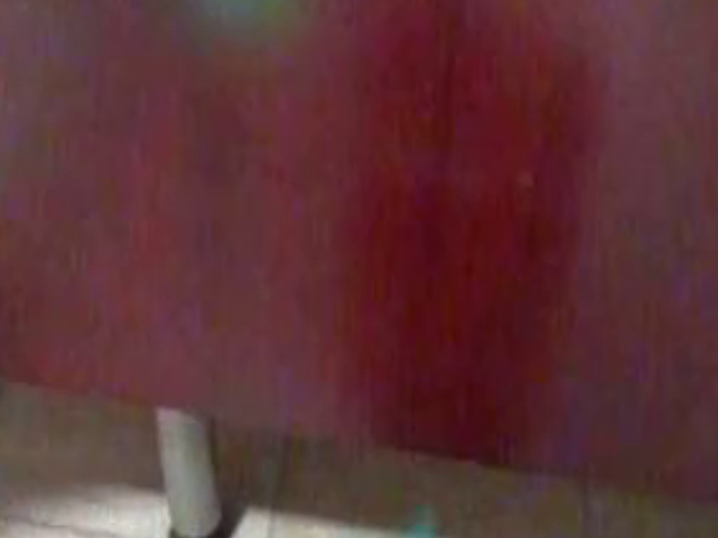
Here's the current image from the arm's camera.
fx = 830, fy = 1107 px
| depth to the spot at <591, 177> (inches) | 17.7 |
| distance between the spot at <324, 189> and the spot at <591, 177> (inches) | 5.8 |
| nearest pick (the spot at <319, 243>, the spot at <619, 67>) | spot at <619, 67> |
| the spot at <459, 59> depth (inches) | 16.8 |
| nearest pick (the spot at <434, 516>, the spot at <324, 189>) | spot at <324, 189> |
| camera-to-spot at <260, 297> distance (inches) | 20.6 |
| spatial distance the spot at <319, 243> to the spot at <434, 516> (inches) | 15.0 |
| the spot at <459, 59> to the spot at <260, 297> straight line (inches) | 6.9 |
